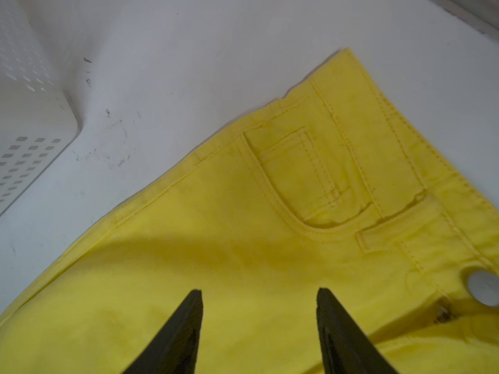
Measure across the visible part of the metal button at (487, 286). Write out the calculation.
Actual size ~ 1.9 cm
Edge pixels: (480, 302), (494, 274)
Apparent size = sqrt((494 - 480)**2 + (302 - 274)**2) = 31 px
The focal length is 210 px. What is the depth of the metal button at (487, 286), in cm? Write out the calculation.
Distance = focal length * actual size / apparent size = 210 * 1.9 / 31 = 12.9 cm
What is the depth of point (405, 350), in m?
0.14
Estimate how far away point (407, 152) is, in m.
0.15
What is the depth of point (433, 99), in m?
0.15
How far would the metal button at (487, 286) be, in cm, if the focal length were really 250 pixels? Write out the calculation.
Distance = focal length * actual size / apparent size = 250 * 1.9 / 31 = 15.3 cm
